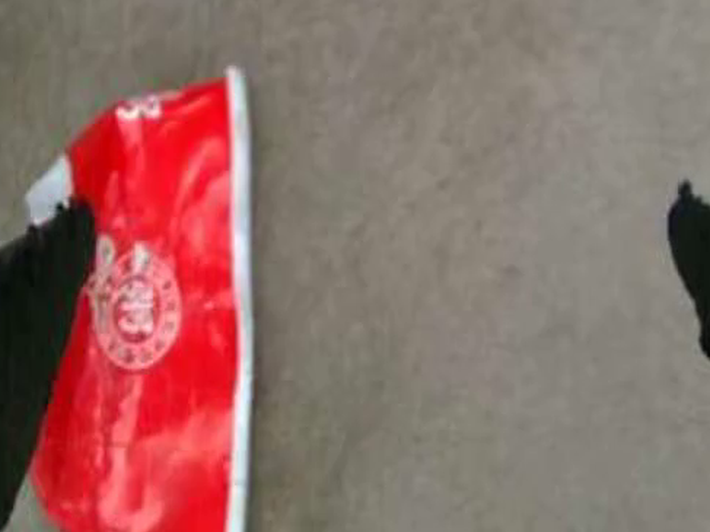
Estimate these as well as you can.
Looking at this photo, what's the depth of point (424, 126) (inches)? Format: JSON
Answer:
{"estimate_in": 12.0}
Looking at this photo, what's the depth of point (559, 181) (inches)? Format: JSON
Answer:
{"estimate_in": 11.6}
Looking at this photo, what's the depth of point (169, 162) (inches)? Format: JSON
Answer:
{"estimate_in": 12.0}
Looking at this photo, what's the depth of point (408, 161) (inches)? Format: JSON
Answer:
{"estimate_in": 12.0}
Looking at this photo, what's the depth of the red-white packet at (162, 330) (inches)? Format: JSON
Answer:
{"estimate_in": 11.7}
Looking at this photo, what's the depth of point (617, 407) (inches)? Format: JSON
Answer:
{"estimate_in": 11.2}
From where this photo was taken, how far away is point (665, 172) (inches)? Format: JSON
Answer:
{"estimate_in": 11.3}
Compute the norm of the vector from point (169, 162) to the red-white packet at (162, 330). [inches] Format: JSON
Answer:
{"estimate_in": 2.2}
